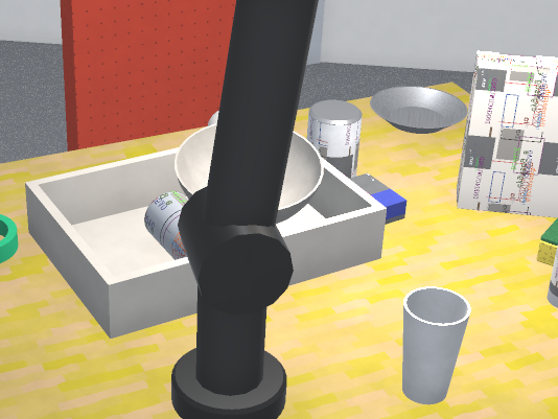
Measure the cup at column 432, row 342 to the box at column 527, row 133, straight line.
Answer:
0.46 metres
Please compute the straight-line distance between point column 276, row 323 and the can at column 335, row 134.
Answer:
0.34 metres
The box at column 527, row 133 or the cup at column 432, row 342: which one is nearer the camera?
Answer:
the cup
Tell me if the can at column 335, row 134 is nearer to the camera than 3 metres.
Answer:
yes
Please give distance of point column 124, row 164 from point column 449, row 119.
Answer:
0.57 metres
